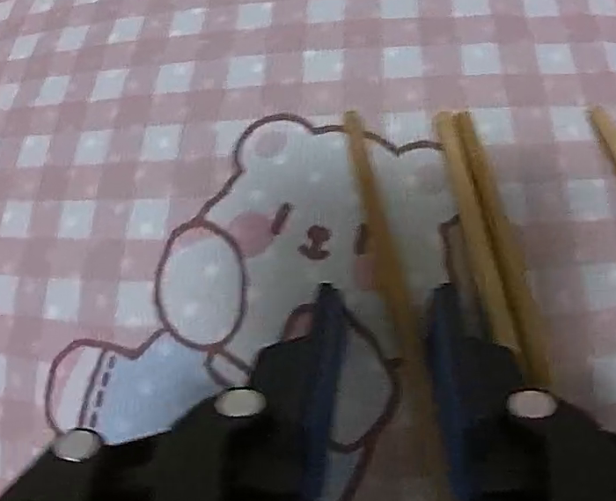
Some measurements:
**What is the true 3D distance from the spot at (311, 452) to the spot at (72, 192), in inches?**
About 4 inches

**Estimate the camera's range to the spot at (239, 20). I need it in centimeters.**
About 17 centimeters

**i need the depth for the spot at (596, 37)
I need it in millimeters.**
About 146 millimeters

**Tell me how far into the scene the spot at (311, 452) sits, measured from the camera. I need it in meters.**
About 0.08 meters

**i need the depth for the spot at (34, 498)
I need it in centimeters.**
About 6 centimeters

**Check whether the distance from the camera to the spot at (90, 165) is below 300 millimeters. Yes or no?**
Yes

